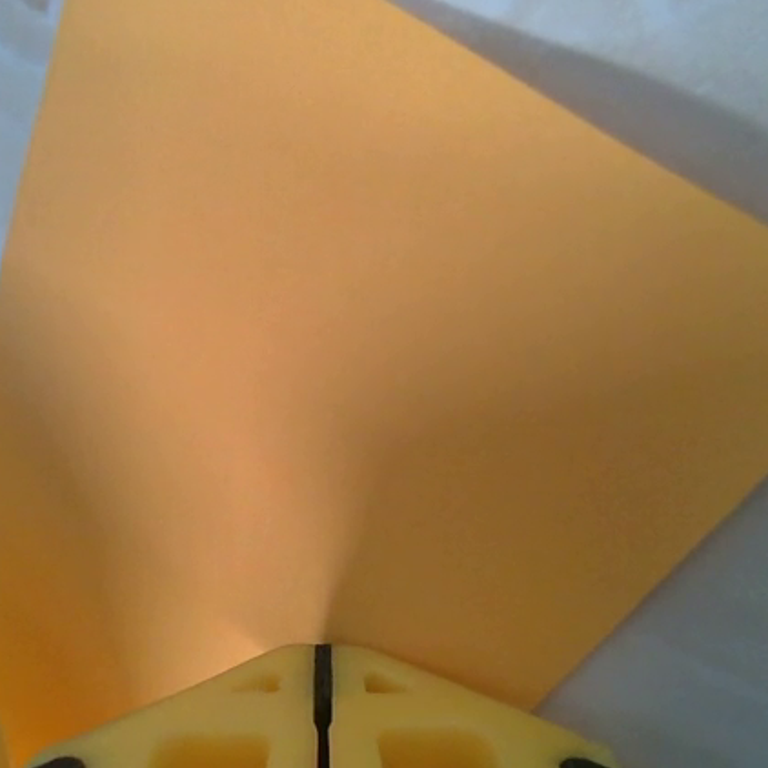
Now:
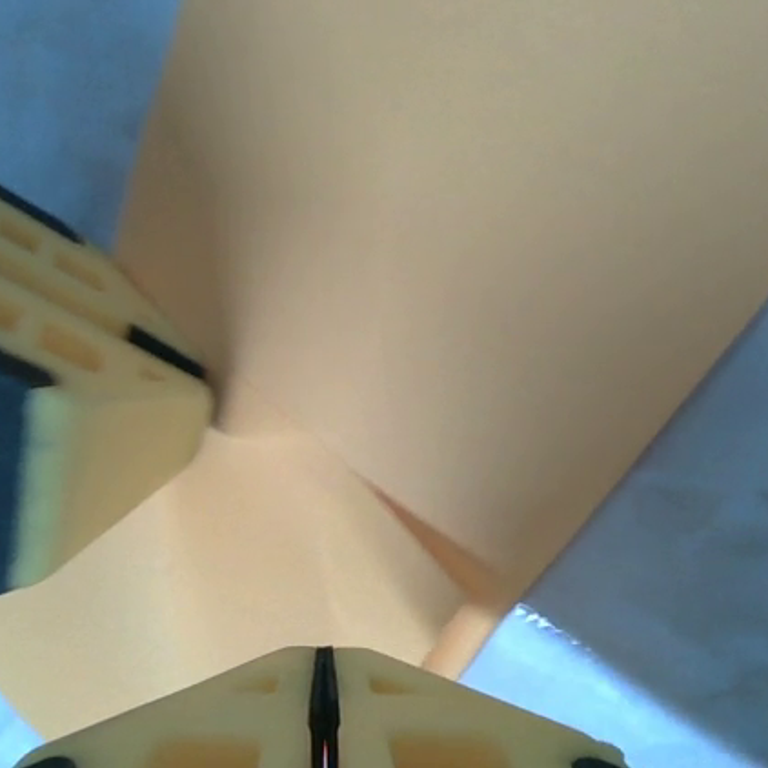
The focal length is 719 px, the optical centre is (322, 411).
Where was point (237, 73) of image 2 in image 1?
[109, 365]
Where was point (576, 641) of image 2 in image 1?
out of view
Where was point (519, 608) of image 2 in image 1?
out of view
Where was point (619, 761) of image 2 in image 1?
on the gripper
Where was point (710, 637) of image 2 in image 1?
out of view
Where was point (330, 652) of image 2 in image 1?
on the gripper
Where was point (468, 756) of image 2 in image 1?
on the gripper
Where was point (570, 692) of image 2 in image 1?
out of view
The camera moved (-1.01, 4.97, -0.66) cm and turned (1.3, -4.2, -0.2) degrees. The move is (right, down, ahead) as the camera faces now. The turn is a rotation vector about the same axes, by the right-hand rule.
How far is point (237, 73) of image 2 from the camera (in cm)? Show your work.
Same point in image 1: (109, 365)
Lens distortion: small
With the camera's turn undone = (109, 365) rotated by (-1.3, 4.2, 0.2) degrees = (166, 381)
Parallax in y = 381 - 73 = 308 px
Pixels from centre = 381 - 411 = -30 px
Depth = (focal length * move down - pixels from centre * move ahead) / parallax = (719 * 4.97 - (-30) * (-0.66)) / 308 = (3573.43 - 19.8) / 308 = 3553.63 / 308 = 11.5 cm
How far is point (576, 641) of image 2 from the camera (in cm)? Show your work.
Same point in image 1: out of view, so can't triangulate
Depth: about 9.9 cm
